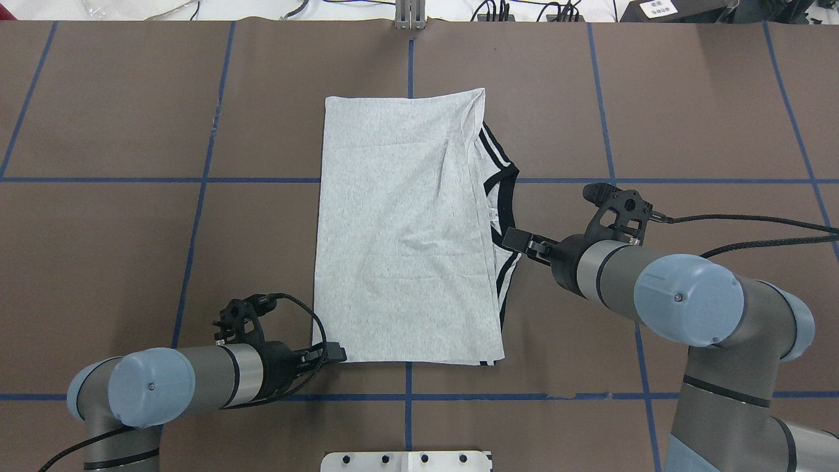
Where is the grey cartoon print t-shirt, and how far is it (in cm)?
(412, 269), 82.7 cm
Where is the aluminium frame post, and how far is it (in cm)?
(409, 14), 99.2 cm
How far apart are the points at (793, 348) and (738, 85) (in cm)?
76.3
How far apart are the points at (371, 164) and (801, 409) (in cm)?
85.7
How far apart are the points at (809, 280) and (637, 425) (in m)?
0.43
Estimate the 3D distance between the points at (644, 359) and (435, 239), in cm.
41.6
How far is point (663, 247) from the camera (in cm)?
85.5
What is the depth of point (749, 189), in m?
0.90
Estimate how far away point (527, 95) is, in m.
0.97
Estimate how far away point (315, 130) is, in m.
0.94
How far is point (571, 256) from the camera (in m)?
0.54
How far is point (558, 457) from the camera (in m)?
0.73
